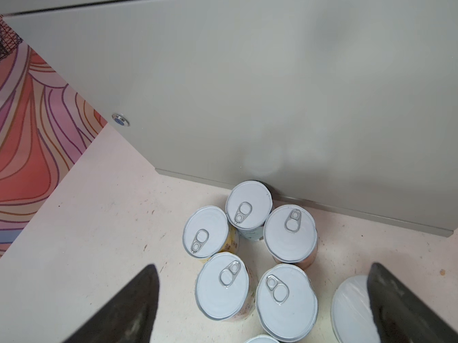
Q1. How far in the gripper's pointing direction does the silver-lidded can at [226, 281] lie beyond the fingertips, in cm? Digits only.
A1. 13.5

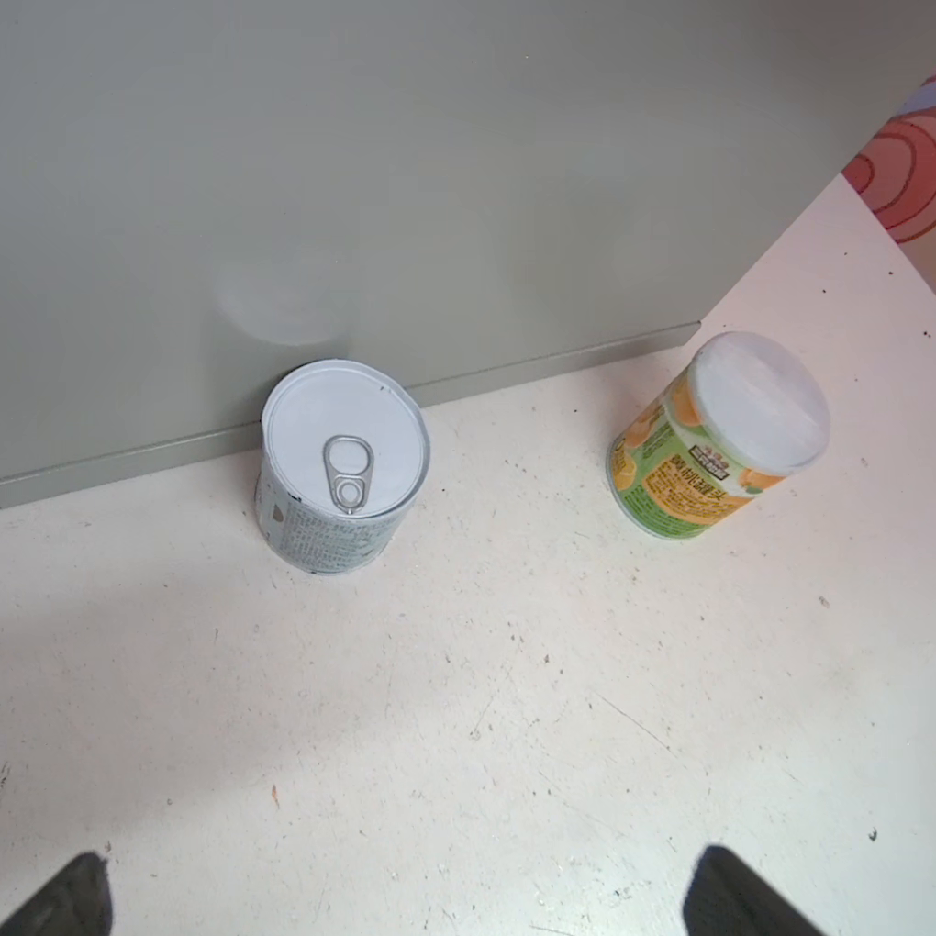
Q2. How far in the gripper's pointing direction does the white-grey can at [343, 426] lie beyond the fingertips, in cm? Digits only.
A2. 20.0

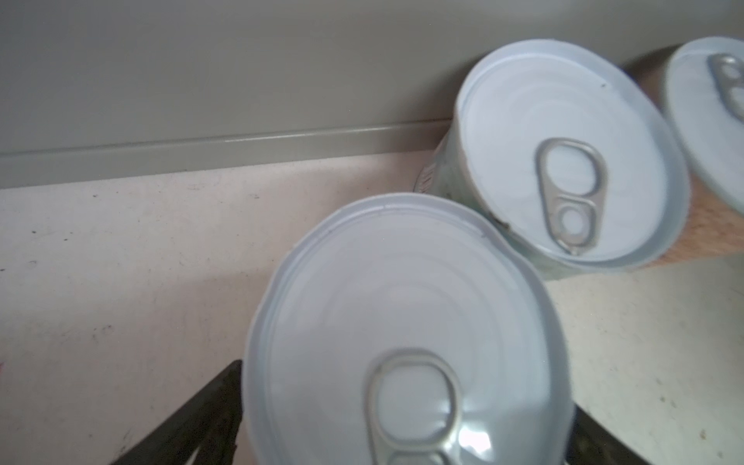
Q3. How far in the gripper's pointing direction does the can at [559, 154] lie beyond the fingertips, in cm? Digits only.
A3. 1.9

